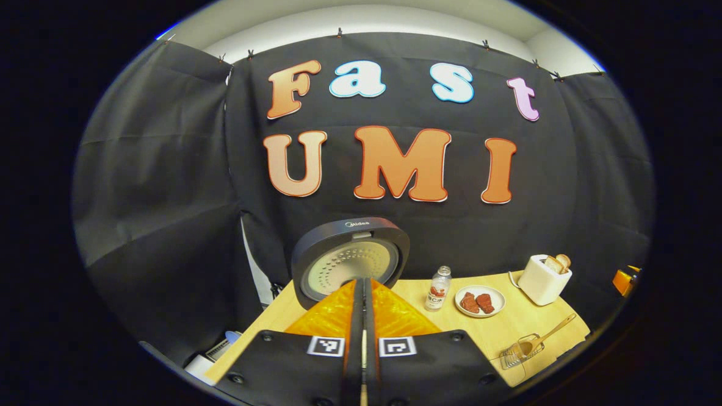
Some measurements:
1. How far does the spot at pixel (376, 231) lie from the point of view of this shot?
289mm
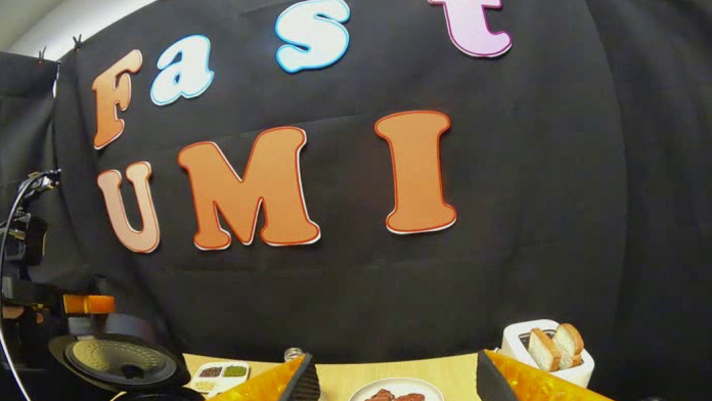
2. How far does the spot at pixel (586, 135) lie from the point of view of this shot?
647mm
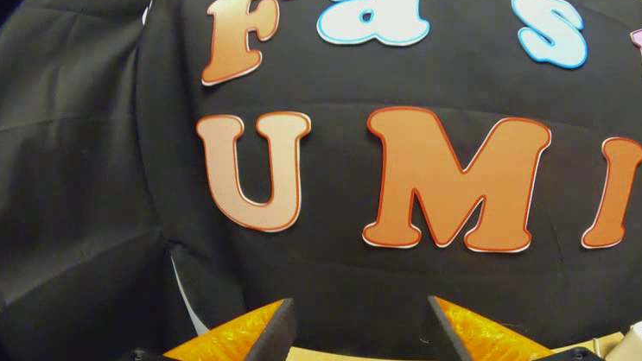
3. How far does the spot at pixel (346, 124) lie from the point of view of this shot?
517mm
